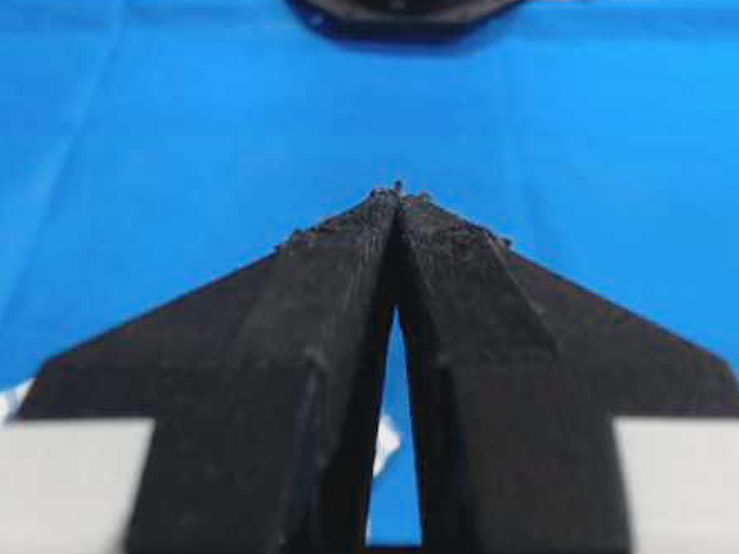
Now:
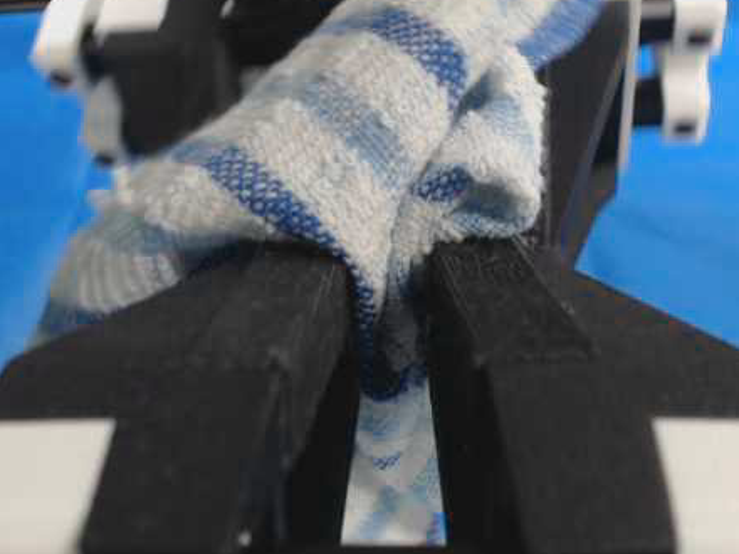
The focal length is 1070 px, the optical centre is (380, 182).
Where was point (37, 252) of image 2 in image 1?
[42, 158]
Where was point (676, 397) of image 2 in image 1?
on the gripper
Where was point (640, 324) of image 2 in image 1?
on the gripper
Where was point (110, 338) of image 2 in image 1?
on the gripper
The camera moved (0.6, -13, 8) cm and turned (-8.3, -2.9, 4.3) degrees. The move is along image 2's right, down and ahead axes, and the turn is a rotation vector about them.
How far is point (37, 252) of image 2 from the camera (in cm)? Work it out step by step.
In image 1: (42, 158)
Lens distortion: small
Without the rotation = (42, 158) rotated by (8.3, 2.9, -4.3) degrees = (90, 26)
Disparity in y = 26 - 252 = -226 px
Pixels from centre = 26 - 182 = -156 px
Depth = (focal length * move down - pixels from centre * move ahead) / disparity = (1070 * (-13) - (-156) * 8) / (-226) = (-13910 - (-1248)) / (-226) = -12662 / (-226) = 56.0 cm
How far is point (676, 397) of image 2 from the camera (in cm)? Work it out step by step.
In image 1: it moves with the camera, so can't triangulate
Estimated depth: about 9.3 cm
